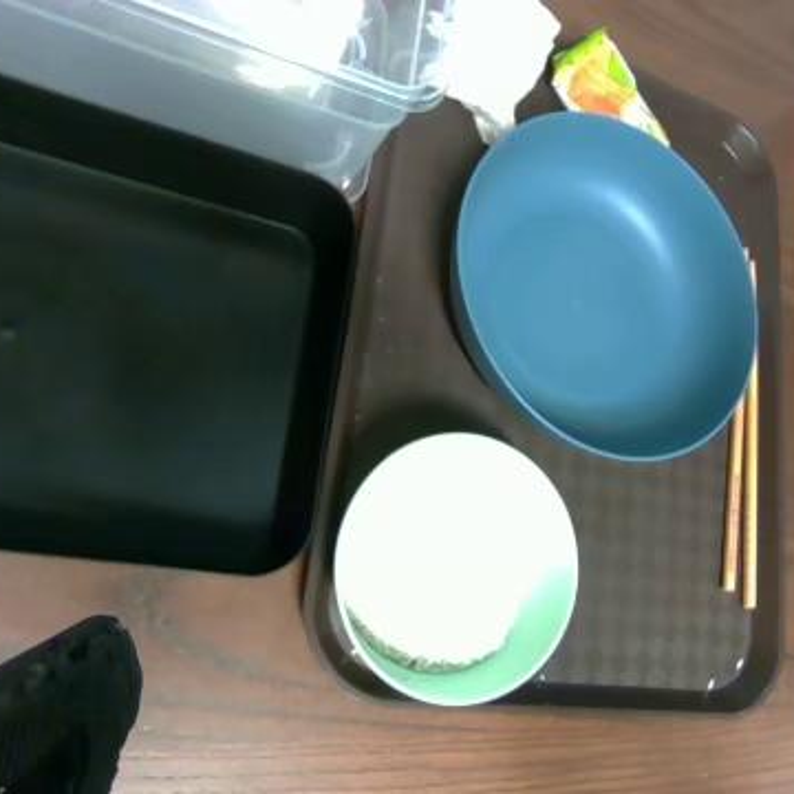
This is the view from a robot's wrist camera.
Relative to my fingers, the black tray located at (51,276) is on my left.
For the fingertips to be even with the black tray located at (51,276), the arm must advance 23.4 centimeters.
